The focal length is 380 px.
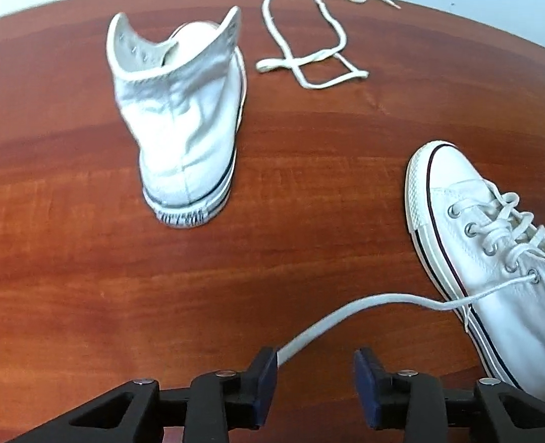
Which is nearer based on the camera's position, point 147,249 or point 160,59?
point 147,249

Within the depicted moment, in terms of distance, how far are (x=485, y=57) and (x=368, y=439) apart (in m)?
0.605

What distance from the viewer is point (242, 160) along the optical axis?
12.61 inches

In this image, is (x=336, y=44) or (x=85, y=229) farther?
(x=336, y=44)

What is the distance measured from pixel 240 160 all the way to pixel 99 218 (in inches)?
4.99

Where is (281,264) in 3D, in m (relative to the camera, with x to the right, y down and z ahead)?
(0.006, 0.031, 0.273)

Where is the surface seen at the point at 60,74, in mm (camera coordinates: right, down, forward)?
(-252, -177, 371)

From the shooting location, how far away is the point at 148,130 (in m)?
0.217

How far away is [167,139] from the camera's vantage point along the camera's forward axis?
22.4cm

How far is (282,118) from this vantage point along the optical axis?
355 millimetres

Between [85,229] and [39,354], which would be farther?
[85,229]

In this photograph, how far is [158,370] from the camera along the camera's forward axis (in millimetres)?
223

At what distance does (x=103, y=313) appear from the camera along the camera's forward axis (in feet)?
0.779

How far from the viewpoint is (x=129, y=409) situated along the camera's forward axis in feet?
0.254

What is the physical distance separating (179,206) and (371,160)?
183 mm

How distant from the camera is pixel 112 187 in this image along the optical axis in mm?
292

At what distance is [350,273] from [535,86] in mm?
541

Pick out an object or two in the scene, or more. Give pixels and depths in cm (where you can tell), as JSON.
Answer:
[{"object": "loose lace", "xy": [303, 38]}, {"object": "counter", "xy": [57, 287], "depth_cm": 24.2}]
